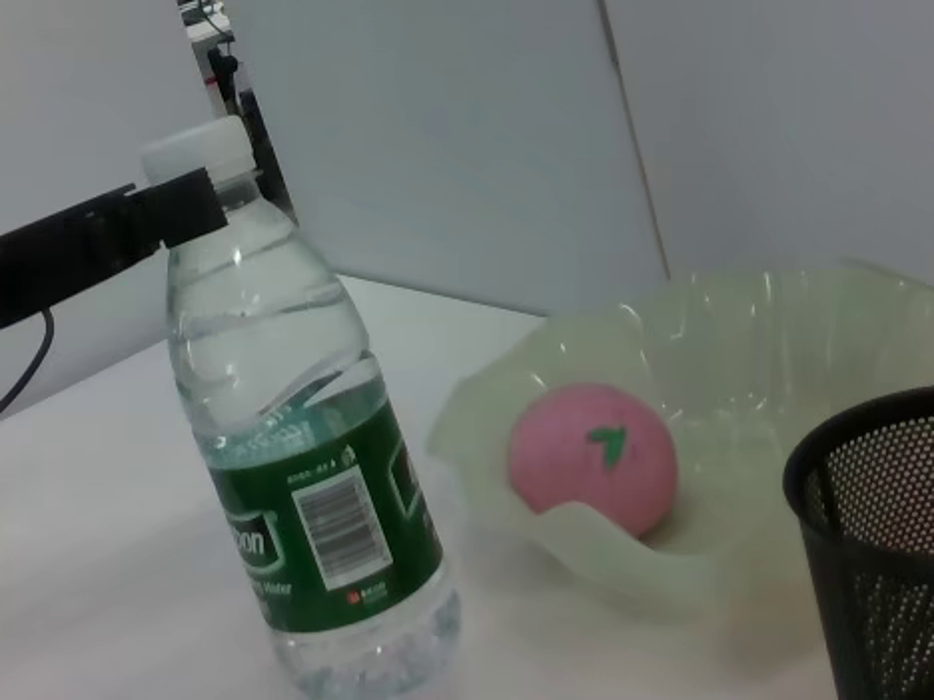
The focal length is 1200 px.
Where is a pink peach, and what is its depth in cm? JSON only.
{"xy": [593, 459], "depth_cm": 47.2}
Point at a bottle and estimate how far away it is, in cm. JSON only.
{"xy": [310, 491], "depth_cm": 39.1}
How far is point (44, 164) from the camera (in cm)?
86.4
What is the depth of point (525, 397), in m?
0.558
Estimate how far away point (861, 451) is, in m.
0.344
